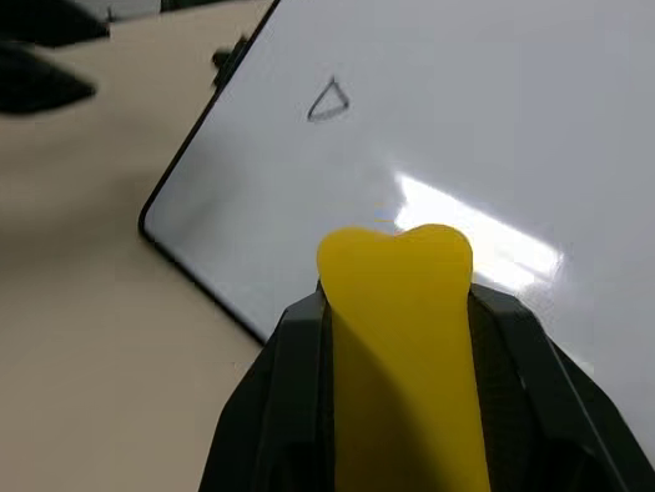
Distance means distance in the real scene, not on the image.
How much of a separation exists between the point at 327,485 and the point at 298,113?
0.185 meters

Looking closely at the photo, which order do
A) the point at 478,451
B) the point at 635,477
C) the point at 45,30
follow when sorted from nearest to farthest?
the point at 635,477 → the point at 478,451 → the point at 45,30

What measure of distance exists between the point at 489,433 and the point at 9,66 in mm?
192

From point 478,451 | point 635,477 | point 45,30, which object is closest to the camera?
point 635,477

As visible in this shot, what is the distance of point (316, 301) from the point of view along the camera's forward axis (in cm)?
9.2

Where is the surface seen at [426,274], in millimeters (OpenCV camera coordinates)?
(19, 6, 96)

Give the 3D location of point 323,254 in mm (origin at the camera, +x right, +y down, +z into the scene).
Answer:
(-1, 2, 100)

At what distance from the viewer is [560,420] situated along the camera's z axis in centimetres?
6.0

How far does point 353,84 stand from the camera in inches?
8.39

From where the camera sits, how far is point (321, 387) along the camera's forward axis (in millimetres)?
68

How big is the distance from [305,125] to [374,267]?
5.37 inches

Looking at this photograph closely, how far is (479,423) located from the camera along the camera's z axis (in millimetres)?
82

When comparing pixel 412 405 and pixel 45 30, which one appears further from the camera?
pixel 45 30

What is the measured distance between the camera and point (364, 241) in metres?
0.101

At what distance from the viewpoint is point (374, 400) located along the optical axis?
0.280ft

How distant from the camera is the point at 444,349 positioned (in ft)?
0.289

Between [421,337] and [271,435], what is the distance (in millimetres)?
38

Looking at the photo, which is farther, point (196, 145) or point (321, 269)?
point (196, 145)

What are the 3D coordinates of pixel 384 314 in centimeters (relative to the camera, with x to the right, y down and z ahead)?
(1.1, 1.3, 9.3)

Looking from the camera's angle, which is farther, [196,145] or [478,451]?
[196,145]

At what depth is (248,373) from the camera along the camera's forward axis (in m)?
0.073
